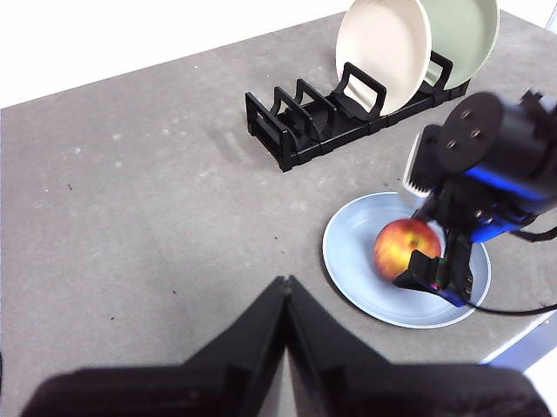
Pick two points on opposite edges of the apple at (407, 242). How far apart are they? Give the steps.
True size ≈ 7.4 cm
Opposite edges: (374, 259), (432, 230)
Size in pixels = √((432 - 374)² + (259 - 230)²) = 65 px
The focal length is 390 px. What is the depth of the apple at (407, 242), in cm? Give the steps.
Depth = focal length × true size / size in pixels = 390 × 7.4 / 65 = 44.4 cm
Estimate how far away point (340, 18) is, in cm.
95.0
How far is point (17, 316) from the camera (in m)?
0.459
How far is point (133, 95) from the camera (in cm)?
75.4
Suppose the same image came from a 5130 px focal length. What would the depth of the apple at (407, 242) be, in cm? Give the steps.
Depth = focal length × true size / size in pixels = 5130 × 7.4 / 65 = 584.0 cm
